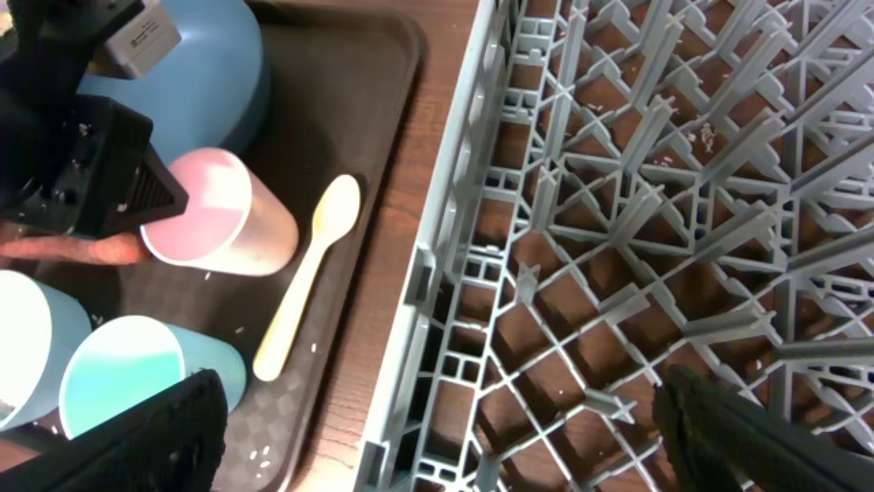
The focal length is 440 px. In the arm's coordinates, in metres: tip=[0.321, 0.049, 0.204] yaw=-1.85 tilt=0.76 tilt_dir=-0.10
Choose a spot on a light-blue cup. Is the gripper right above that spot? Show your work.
Light-blue cup: pixel (141, 354)
Going straight down, the gripper lands at: (484, 395)
Offset right in the picture: about -0.208 m
Offset up in the picture: about 0.022 m
Picture right, in the arm's axes = (cos(yaw), sin(yaw)) = (cos(-1.85), sin(-1.85)) = (-0.276, -0.961)
Picture up, in the arm's axes = (-sin(yaw), cos(yaw)) = (0.961, -0.276)
Move = offset right * picture right + offset up * picture up = -0.208 * (-0.276, -0.961) + 0.022 * (0.961, -0.276) = (0.079, 0.194) m
Target = tip + move = (0.321, 0.049) + (0.079, 0.194) = (0.400, 0.243) m
Length of the move = sqrt(0.079^2 + 0.194^2) = 0.209 m
Lined up (within 0.02 m)? 0.209 >= 0.02, so no
